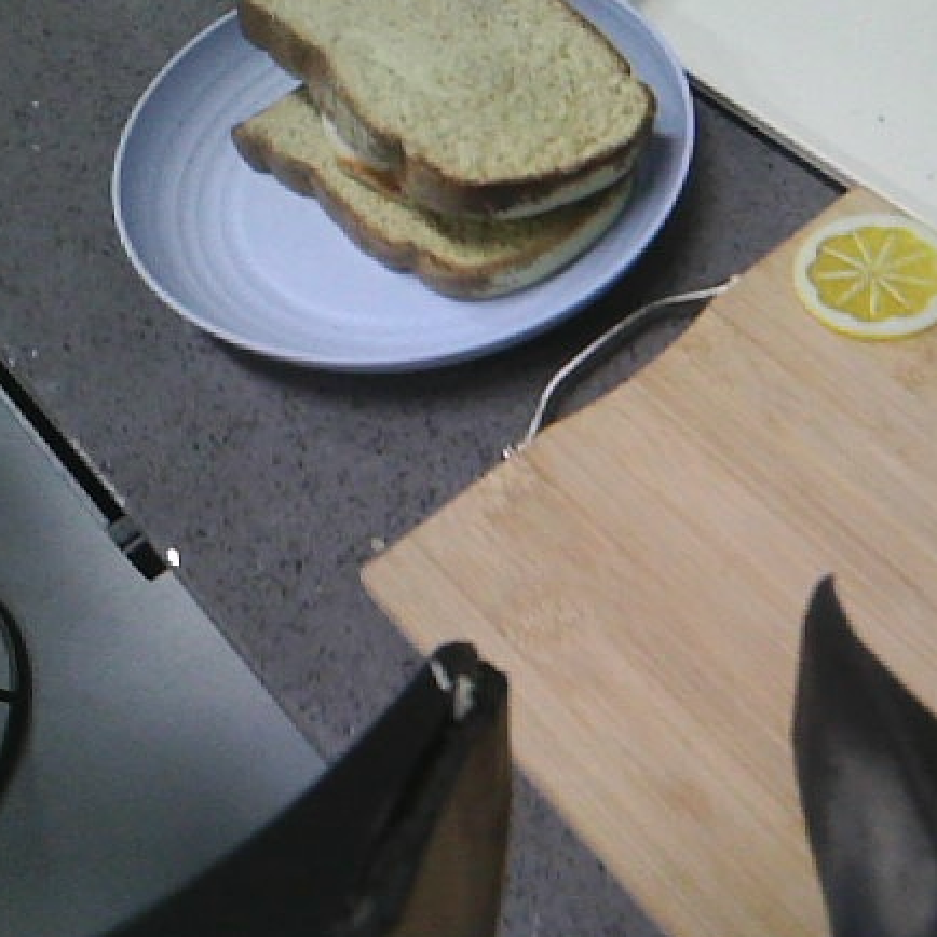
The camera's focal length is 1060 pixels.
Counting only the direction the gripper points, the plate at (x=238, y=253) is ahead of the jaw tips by 31.8 centimetres.
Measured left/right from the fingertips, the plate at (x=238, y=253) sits 15.7 centimetres to the left.
